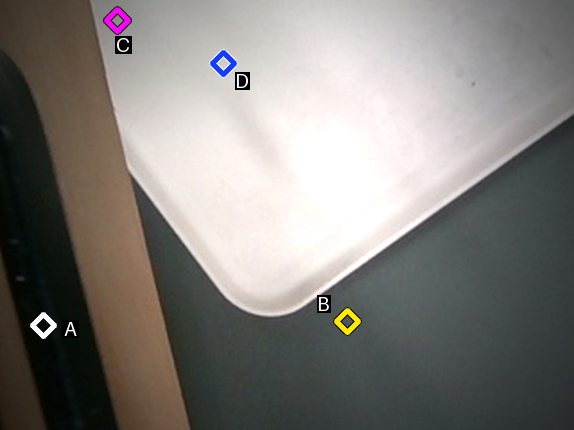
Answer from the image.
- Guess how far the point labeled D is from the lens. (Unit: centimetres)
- Estimated at 38.3 centimeters.
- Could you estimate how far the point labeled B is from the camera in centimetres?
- About 39.1 centimeters.
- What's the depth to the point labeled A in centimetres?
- The point labeled A sits about 11.8 centimeters away.
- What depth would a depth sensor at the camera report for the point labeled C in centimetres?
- It's 39.3 centimeters away.
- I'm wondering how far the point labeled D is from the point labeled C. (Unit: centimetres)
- approx 6.4 centimeters
